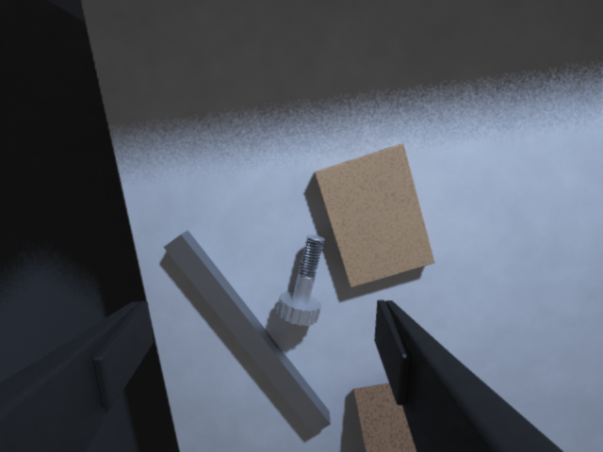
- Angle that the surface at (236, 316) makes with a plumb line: 90 degrees
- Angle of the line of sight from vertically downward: 11 degrees
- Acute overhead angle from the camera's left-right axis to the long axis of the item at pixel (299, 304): 77 degrees
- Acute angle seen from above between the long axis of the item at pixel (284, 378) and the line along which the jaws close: 55 degrees
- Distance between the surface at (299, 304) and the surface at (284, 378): 9.9 centimeters
